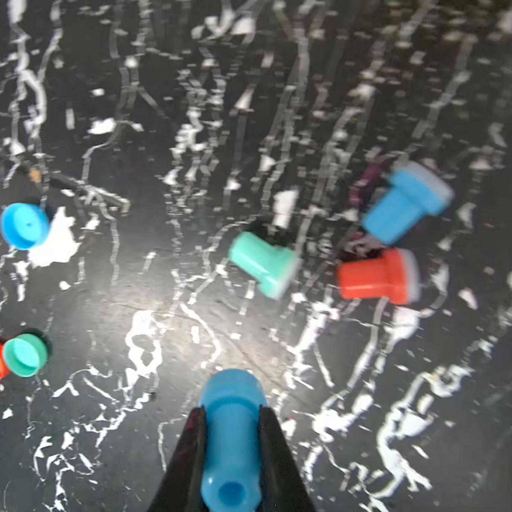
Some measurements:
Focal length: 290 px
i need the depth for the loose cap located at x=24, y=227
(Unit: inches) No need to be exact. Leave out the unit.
7
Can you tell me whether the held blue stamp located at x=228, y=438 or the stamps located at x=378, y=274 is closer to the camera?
held blue stamp
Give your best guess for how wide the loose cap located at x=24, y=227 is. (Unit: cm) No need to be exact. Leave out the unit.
3
